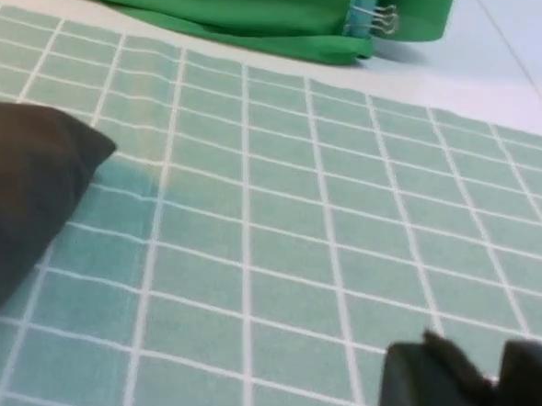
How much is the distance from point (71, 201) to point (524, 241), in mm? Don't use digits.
Two hundred eighty-two millimetres.

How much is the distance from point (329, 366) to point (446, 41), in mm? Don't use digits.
Five hundred thirty-five millimetres.

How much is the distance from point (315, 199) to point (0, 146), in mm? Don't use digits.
One hundred ninety-six millimetres.

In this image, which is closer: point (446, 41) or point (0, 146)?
Point (0, 146).

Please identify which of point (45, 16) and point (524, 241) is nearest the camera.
Point (524, 241).

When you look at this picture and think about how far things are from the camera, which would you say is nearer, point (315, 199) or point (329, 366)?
Point (329, 366).

